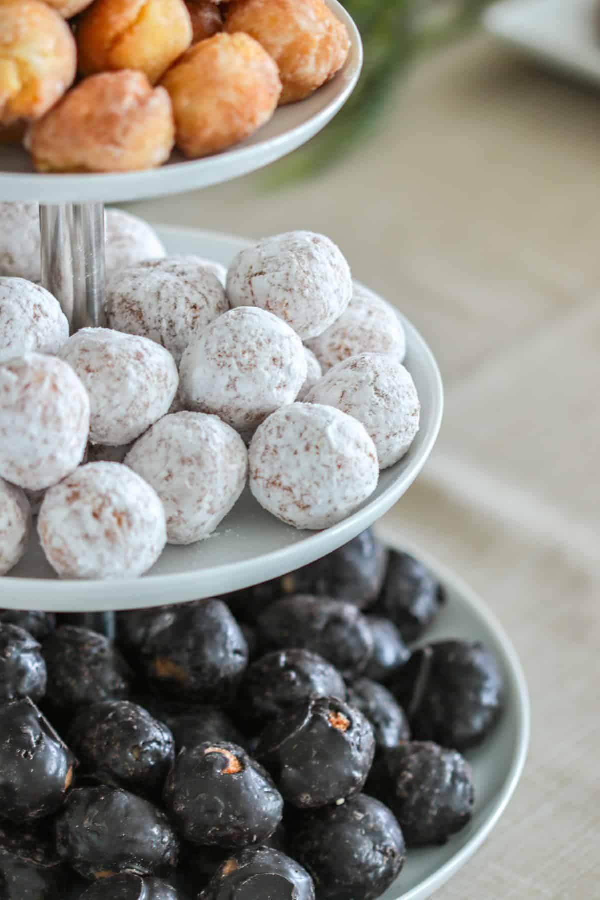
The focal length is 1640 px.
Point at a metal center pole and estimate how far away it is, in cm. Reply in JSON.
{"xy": [75, 261], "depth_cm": 42.5}
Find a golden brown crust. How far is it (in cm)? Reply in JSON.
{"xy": [105, 127], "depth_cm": 36.6}
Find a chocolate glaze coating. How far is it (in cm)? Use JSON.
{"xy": [114, 833], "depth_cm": 41.8}
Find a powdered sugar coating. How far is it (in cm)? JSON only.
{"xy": [244, 368], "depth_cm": 40.9}
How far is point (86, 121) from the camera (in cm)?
36.6
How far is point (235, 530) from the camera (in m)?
0.41
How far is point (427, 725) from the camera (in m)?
0.52
